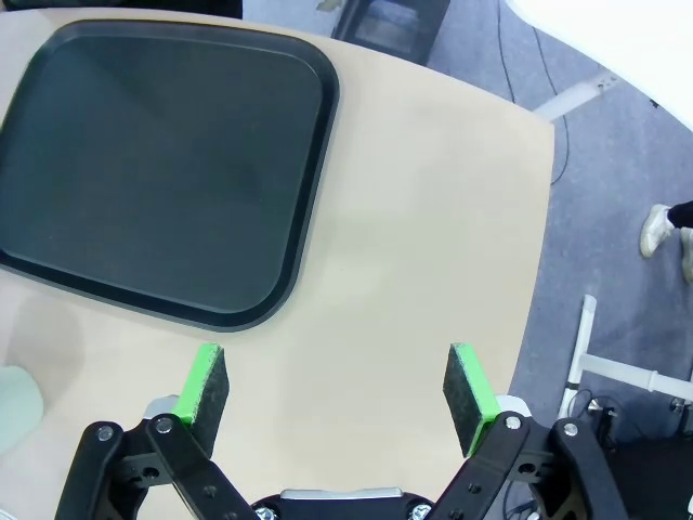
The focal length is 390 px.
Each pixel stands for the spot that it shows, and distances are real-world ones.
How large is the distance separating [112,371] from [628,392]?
1.81 metres

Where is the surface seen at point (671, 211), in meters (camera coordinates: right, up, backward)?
(1.435, 0.257, -1.290)

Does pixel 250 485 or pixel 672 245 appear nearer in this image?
pixel 250 485

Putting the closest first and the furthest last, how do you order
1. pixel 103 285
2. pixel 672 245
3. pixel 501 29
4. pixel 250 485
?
pixel 103 285
pixel 250 485
pixel 501 29
pixel 672 245

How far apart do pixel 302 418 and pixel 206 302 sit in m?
0.13

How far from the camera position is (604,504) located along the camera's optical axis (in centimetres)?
6.1

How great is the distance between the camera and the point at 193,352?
312 millimetres

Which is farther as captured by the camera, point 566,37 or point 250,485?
point 566,37

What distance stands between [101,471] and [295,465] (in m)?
0.28

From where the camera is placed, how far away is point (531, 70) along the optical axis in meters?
1.29

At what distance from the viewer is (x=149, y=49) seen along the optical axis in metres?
0.30

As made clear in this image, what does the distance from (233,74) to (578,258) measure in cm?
139.7

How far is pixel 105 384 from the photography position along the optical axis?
0.982 ft

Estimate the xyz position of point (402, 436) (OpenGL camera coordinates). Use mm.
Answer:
(50, -153, -336)

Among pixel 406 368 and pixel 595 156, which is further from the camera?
pixel 595 156

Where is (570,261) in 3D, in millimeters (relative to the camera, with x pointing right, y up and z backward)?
(830, 30, -1298)

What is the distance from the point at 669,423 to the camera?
4.568ft

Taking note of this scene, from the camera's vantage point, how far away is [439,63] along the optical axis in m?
1.25

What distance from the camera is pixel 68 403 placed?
0.960ft

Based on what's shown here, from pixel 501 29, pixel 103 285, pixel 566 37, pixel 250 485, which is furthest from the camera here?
pixel 501 29

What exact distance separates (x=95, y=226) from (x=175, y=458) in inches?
11.70

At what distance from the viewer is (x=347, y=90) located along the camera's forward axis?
0.33 m

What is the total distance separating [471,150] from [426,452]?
29.0cm
